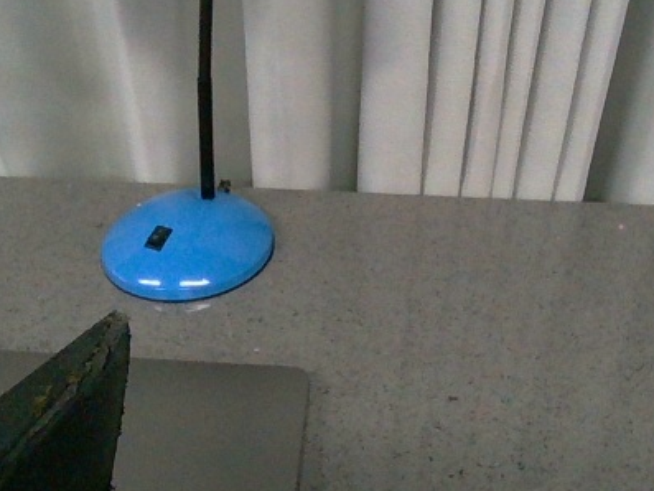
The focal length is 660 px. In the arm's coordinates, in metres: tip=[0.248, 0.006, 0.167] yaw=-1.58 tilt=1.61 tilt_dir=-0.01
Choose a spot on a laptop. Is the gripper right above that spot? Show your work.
Laptop: pixel (213, 458)
Where the gripper would land: below the image
Gap right in the image ≈ -0.082 m
Gap up in the image ≈ 0.176 m
Image right, in the arm's axes = (cos(yaw), sin(yaw)) = (cos(-1.58), sin(-1.58)) = (-0.009, -1.000)
Image up, in the arm's axes = (-sin(yaw), cos(yaw)) = (1.000, -0.009)
Move = gap right × image right + gap up × image up = -0.082 × (-0.009, -1.000) + 0.176 × (1.000, -0.009) = (0.177, 0.080) m
Goal = tip + move = (0.248, 0.006) + (0.177, 0.080) = (0.425, 0.086) m
Distance to move = √(0.177² + 0.080²) = 0.194 m
Lined up (within 0.02 m)? 0.194 ≥ 0.02, so no
